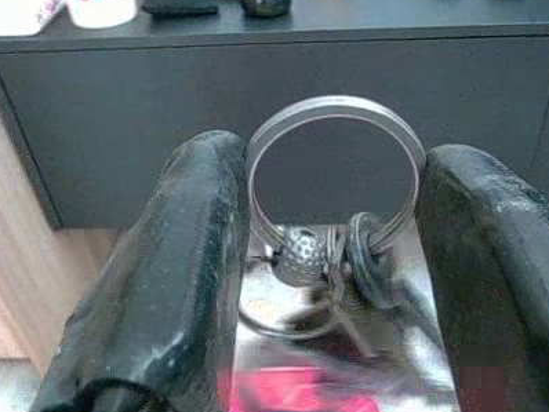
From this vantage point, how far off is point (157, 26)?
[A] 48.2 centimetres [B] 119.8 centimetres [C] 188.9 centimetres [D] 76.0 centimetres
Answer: D
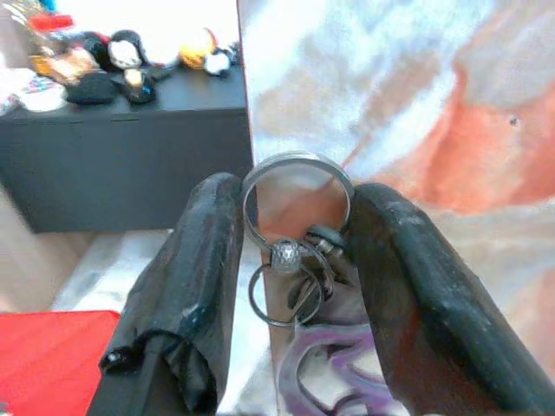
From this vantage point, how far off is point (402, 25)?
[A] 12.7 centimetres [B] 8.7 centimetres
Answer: B
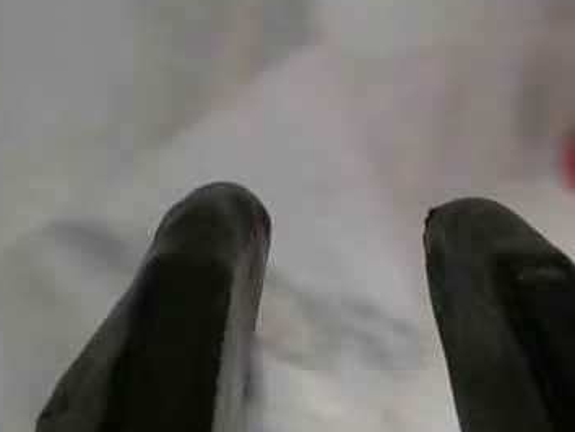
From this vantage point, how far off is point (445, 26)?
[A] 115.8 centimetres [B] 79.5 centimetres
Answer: B
